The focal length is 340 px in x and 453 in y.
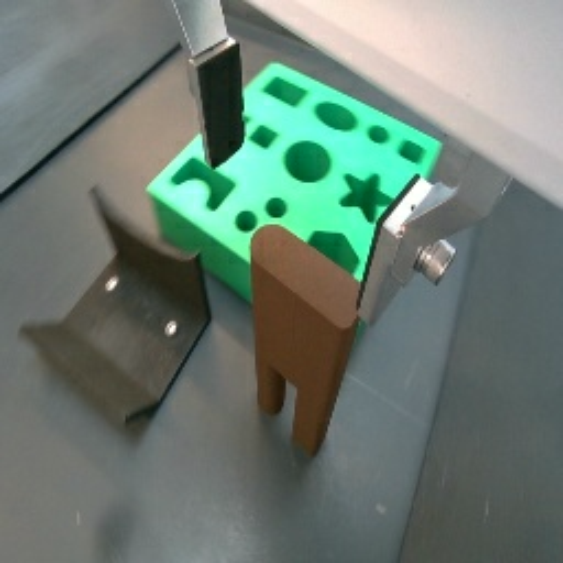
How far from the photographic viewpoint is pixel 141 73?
0.522 meters

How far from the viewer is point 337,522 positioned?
257mm

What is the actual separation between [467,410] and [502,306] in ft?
0.274

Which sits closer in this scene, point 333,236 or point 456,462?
point 456,462

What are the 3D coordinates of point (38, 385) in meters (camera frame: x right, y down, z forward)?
(-0.210, 0.070, 0.302)

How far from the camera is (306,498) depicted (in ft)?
0.866

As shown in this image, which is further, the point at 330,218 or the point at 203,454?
the point at 330,218

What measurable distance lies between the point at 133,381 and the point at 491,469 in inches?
11.03

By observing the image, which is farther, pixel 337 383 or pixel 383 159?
pixel 383 159

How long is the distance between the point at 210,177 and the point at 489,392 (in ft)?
0.983

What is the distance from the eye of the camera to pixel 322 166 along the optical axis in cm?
39.2

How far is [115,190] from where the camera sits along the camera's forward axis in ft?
1.362

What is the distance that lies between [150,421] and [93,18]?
448 mm

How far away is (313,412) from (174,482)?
12.4 cm

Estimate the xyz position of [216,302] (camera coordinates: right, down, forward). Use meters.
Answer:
(-0.058, 0.016, 0.344)

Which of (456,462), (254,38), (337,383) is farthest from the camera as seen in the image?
(254,38)

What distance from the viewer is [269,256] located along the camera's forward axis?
17.6cm

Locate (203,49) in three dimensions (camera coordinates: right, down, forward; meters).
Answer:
(-0.028, -0.068, 0.133)

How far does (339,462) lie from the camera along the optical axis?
27.6 cm

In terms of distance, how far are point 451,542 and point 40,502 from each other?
0.975 ft

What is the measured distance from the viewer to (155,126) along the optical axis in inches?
18.67

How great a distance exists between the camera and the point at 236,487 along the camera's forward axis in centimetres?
26.7

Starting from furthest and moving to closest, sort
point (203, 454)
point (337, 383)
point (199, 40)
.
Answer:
1. point (203, 454)
2. point (337, 383)
3. point (199, 40)
